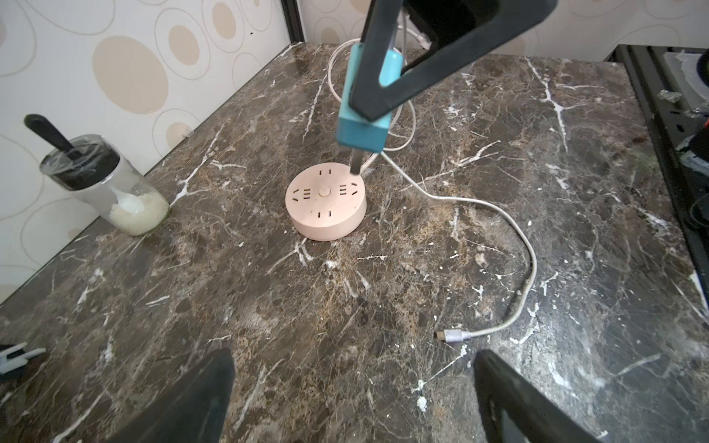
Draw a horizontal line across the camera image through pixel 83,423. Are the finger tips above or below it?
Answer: above
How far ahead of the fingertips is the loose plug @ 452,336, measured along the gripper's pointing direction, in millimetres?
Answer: 98
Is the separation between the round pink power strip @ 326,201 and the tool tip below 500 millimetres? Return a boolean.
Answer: true
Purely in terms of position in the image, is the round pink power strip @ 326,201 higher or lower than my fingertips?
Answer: higher
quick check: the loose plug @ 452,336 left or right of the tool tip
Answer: right
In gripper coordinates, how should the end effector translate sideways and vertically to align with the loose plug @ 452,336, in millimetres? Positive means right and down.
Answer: [94, 107]
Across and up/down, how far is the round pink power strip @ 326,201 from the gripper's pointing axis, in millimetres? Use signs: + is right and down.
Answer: [-31, 29]
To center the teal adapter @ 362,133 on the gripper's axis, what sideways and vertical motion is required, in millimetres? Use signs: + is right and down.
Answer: [5, -68]
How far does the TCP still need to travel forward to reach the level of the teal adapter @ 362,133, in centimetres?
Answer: 6.9
